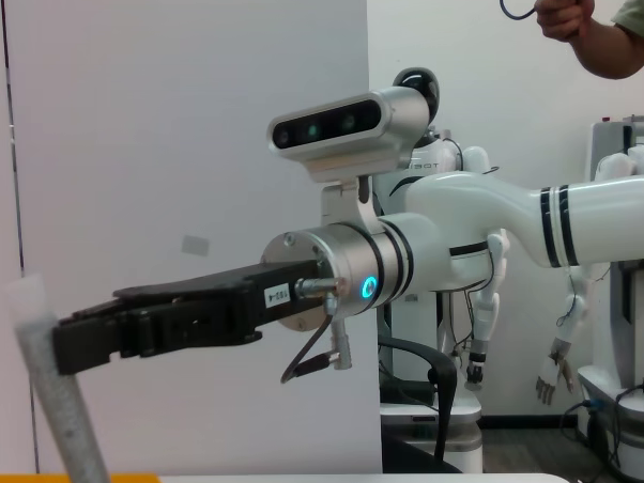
Which of these two is further from the camera: point <566, 324>, point <199, 118>?
=> point <566, 324>
Point <188, 409> vs point <382, 398>, which is nearer the lens?
=> point <188, 409>
Depth of point <25, 105> from the viewer?
=> approx. 28.2 inches
Estimate the camera's range to point <287, 63>.
=> approx. 27.9 inches
Estimate the distance between the camera and point <475, 415>.
=> approx. 90.6 inches
